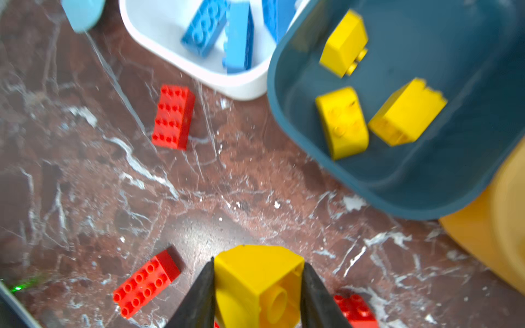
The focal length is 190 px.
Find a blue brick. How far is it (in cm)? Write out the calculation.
Position in the image: (208, 22)
Opposite edges: (193, 17), (220, 32)
Span in the image = √((220 − 193)² + (32 − 17)²) = 31 px
True span ≈ 3.6 cm
Depth = focal length × true span / span in the image = 190 × 3.6 / 31 = 22.1 cm
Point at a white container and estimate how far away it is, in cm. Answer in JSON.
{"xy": [157, 21], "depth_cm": 19.8}
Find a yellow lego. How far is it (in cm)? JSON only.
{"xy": [414, 105], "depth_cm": 15.4}
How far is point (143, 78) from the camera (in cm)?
23.3
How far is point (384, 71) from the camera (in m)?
0.188
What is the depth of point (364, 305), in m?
0.166
